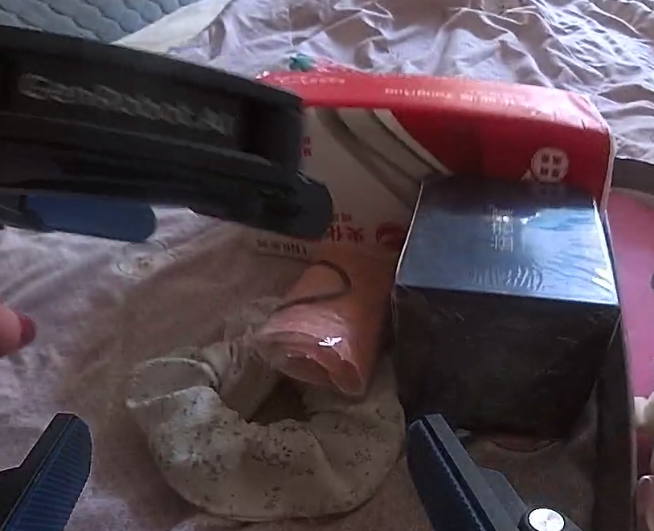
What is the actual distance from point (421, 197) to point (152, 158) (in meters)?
0.133

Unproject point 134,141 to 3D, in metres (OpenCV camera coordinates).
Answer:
(-0.030, -0.020, 0.074)

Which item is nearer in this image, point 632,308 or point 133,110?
point 133,110

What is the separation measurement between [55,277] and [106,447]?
115 millimetres

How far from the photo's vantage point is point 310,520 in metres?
0.151

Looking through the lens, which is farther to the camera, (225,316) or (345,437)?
(225,316)

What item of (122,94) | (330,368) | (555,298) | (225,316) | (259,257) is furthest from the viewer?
(259,257)

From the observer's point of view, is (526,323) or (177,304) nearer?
(526,323)

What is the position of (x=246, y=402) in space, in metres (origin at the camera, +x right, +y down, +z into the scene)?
(-0.029, 0.051, 0.178)

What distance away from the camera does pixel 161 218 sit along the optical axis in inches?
11.37

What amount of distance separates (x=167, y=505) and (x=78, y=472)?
0.232 ft

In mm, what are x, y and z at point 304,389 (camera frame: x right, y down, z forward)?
(-8, 47, 183)

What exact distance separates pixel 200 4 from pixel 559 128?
2.829ft

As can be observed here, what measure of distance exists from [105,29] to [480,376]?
820mm

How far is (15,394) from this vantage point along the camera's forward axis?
7.53 inches

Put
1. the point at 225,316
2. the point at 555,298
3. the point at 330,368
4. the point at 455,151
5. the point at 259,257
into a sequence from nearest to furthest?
1. the point at 555,298
2. the point at 330,368
3. the point at 455,151
4. the point at 225,316
5. the point at 259,257

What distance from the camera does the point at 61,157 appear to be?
0.070m

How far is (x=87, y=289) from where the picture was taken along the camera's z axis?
0.240 meters

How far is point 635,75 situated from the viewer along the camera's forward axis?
0.432 m

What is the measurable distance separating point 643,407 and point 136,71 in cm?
18.0

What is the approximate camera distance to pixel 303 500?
0.507 feet

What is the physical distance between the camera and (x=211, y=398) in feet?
0.560

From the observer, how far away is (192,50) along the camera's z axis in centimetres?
54.2
